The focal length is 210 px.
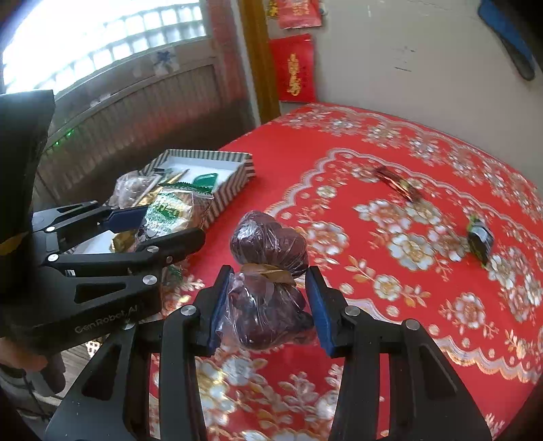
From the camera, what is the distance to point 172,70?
42.0cm

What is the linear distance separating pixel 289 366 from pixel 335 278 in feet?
0.308

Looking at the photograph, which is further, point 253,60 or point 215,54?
point 253,60

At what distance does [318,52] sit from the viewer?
1.611ft

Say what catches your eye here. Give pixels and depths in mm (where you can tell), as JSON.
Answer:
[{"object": "dark wrapped candy", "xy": [480, 239]}, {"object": "bun", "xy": [166, 210], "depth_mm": 145}, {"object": "box", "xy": [237, 169], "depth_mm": 284}, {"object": "long red candy", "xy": [397, 185], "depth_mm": 259}, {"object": "red flowered tablecloth", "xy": [424, 305], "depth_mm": 150}]

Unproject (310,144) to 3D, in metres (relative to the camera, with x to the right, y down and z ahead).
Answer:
(0.082, -0.153, 0.387)

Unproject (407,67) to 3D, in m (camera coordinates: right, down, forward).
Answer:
(0.382, -0.426, 0.357)

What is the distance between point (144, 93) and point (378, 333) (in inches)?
24.73

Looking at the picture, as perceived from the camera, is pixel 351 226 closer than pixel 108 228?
No

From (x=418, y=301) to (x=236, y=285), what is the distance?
0.588ft

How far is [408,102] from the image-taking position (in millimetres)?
429

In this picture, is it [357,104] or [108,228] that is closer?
[108,228]

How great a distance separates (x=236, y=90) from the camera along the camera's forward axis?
62.6 centimetres

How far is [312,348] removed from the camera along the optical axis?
14.9 centimetres

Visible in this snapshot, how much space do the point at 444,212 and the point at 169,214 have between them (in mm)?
331

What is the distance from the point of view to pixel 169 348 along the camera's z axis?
5.4cm

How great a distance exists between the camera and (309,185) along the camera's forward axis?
29.6 cm

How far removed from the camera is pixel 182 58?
0.421m
